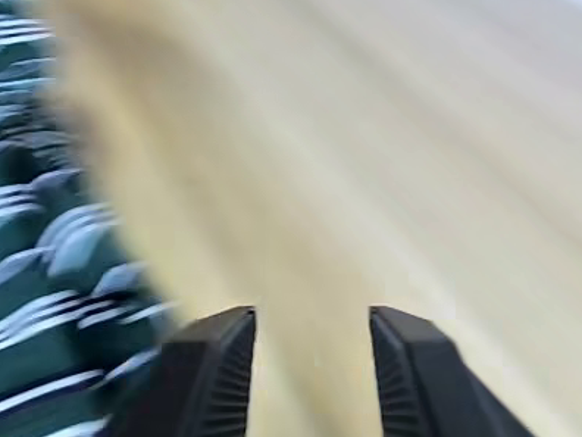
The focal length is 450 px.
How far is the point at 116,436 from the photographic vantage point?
6.0 centimetres

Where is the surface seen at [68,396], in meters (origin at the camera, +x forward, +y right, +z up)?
(0.140, -0.071, -0.057)

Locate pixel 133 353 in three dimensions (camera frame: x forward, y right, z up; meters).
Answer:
(0.154, -0.055, -0.047)

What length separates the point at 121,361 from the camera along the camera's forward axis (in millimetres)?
152

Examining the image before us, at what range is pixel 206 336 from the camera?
0.08m

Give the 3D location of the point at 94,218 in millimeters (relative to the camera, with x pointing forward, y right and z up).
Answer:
(196, -83, -1)

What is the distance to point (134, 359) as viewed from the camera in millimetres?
153

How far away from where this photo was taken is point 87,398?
0.462 ft

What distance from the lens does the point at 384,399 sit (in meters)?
0.08

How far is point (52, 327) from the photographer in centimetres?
15.5

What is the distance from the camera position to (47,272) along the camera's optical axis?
17.0cm

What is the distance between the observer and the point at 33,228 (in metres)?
0.18
